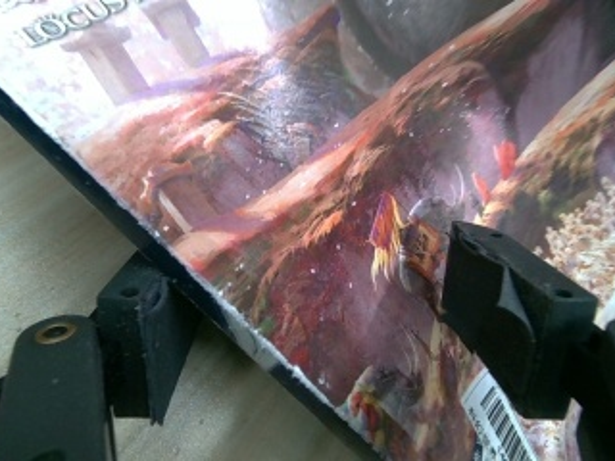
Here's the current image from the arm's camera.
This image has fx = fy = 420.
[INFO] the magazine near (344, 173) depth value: 9 cm.
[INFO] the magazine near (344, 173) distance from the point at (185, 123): 3 cm.
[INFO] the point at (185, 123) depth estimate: 8 cm.
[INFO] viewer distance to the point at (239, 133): 8 cm.
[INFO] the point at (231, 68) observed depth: 9 cm.
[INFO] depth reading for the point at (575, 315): 7 cm.
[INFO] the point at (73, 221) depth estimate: 10 cm.
